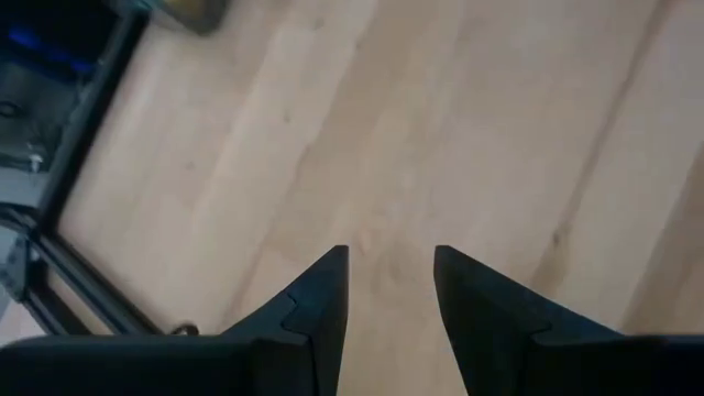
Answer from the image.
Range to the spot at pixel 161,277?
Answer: Estimated at 33.9 cm.
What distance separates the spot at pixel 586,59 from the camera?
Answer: The spot at pixel 586,59 sits about 22.2 cm away.
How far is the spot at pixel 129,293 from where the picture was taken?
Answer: Roughly 35.3 cm from the viewpoint.
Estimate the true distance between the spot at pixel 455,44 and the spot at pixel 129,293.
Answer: That's roughly 37.5 cm.
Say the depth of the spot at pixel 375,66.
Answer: Its depth is about 28.4 cm.
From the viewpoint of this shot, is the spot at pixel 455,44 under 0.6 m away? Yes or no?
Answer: yes
